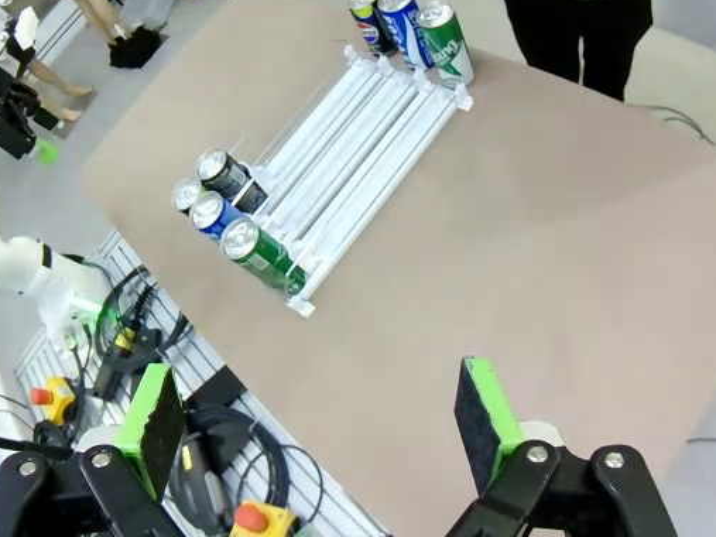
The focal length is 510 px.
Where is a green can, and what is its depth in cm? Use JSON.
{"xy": [246, 243], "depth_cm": 57.4}
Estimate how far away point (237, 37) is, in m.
1.043
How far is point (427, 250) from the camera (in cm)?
63.1
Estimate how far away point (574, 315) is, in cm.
51.6
